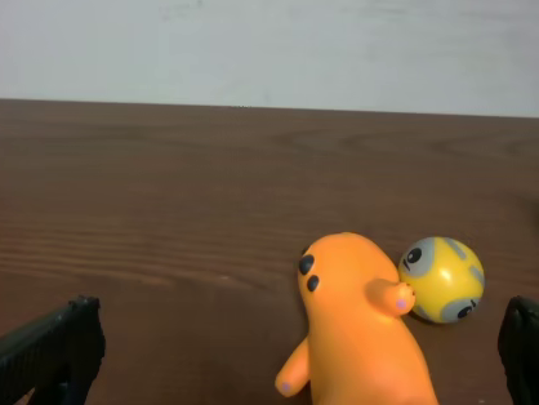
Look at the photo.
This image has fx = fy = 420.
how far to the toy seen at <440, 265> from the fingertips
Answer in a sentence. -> From the end effector fingertips to the toy seen at <440, 265> it is 21.2 centimetres.
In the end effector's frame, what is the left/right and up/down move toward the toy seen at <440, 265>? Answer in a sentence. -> Aligning the claw with the toy seen at <440, 265> in the end effector's frame takes 9.8 centimetres right and 10.7 centimetres down.
